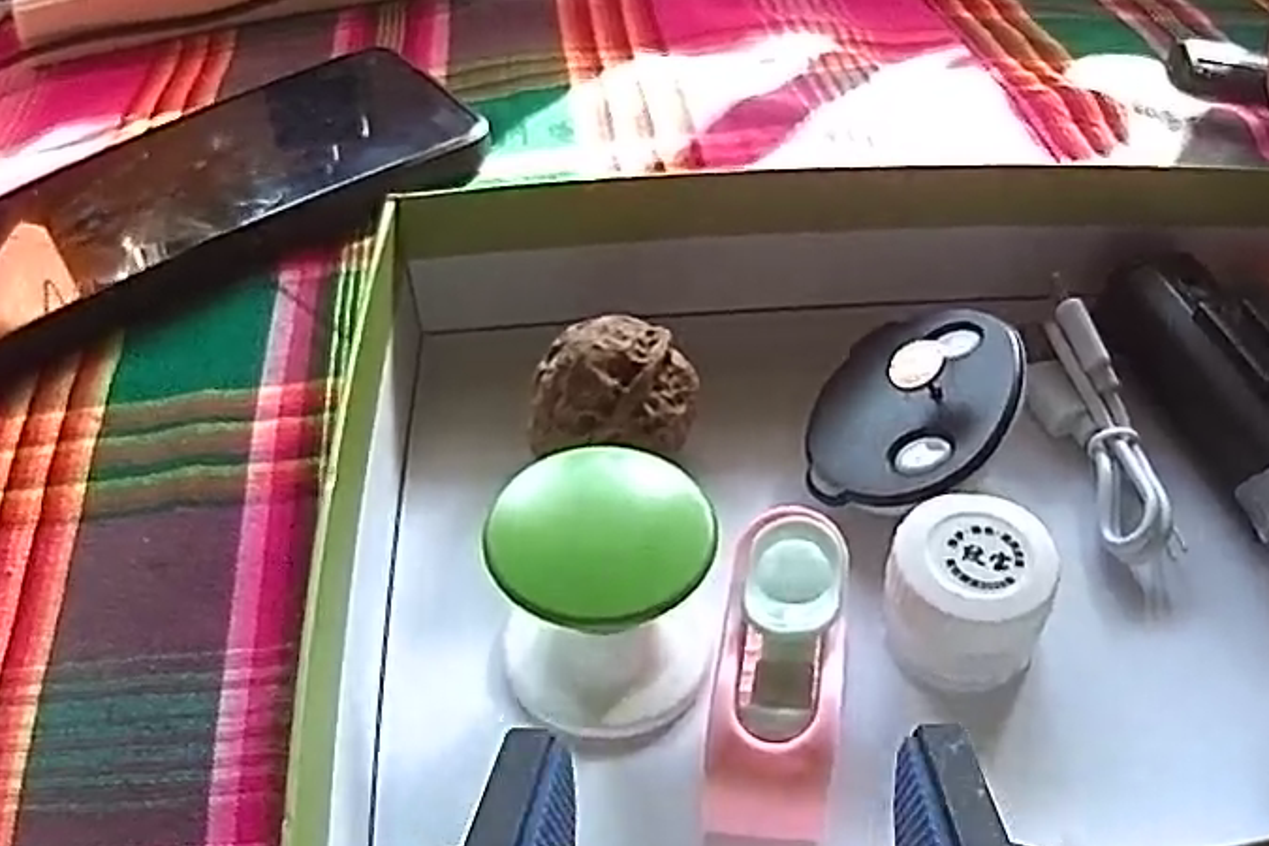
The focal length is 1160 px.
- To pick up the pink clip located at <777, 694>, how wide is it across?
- 17 mm
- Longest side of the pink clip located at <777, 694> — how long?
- 51 mm
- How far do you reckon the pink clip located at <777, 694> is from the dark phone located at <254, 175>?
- 195 mm
